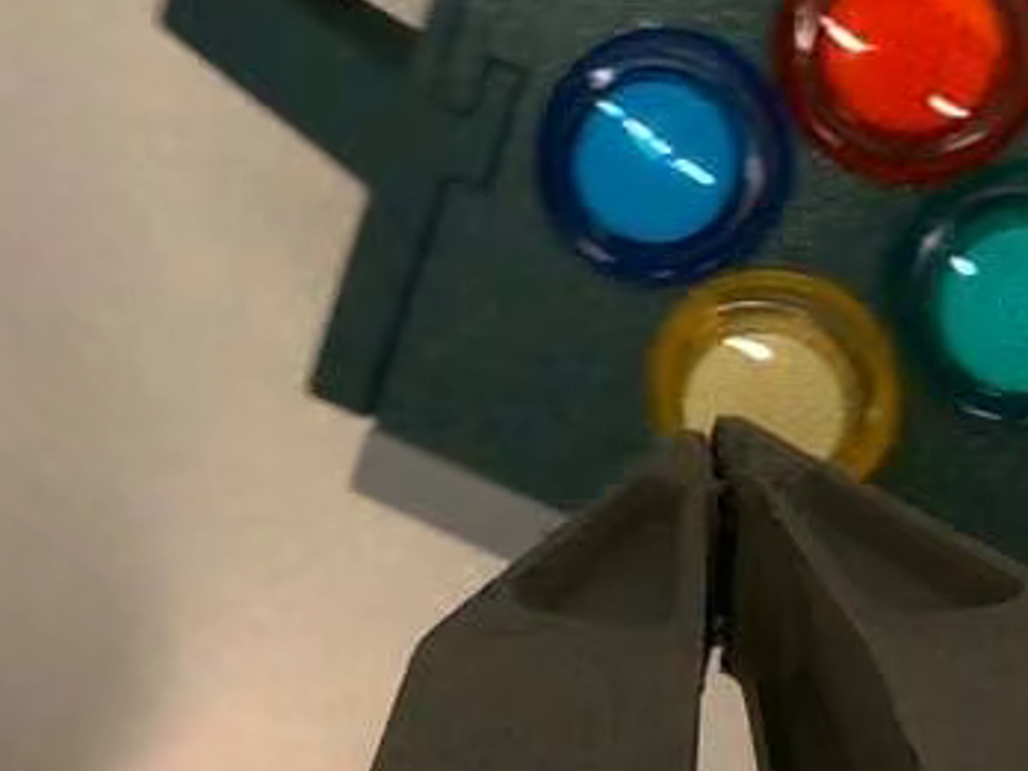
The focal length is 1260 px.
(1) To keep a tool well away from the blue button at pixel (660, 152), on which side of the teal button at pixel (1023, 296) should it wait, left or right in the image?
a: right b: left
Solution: a
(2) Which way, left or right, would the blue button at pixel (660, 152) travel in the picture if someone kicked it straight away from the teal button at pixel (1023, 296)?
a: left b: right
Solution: a
